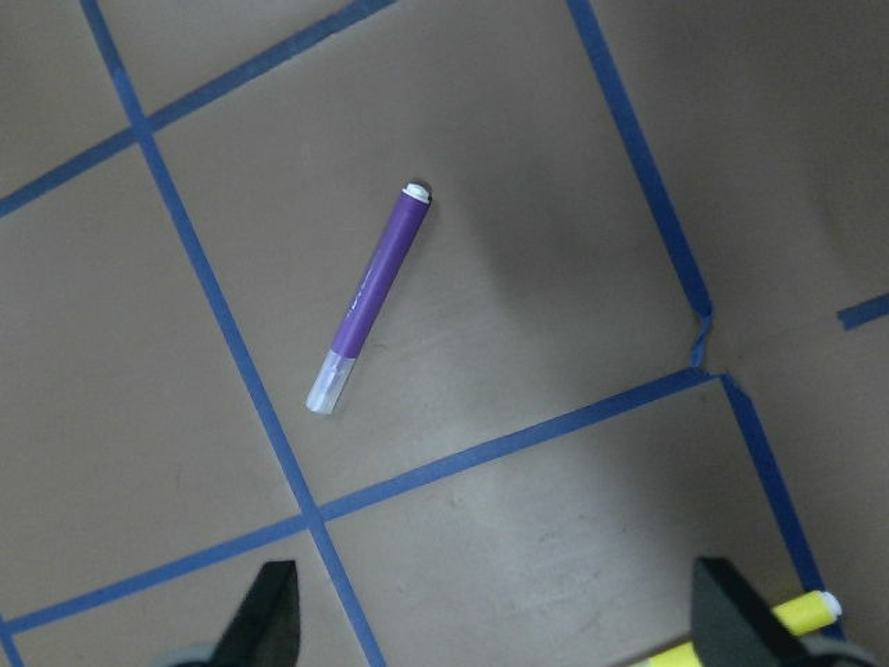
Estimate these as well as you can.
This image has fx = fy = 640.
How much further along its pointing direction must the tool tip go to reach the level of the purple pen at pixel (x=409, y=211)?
18.3cm forward.
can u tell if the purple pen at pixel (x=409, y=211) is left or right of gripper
The purple pen at pixel (x=409, y=211)? left.
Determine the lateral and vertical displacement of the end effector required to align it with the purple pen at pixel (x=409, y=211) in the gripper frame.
Shift 3.3cm left and 10.3cm up.
